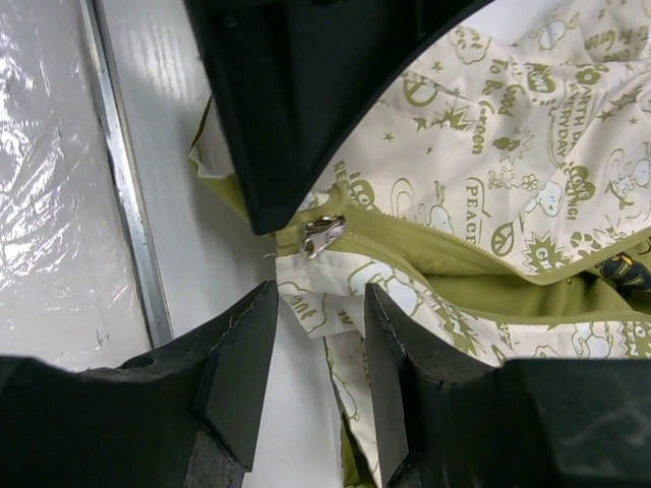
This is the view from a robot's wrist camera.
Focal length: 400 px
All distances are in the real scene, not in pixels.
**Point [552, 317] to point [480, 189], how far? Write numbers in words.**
One hundred twenty-three millimetres

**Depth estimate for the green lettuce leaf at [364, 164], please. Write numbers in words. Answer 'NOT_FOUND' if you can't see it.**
NOT_FOUND

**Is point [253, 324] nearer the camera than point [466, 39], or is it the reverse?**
Point [253, 324]

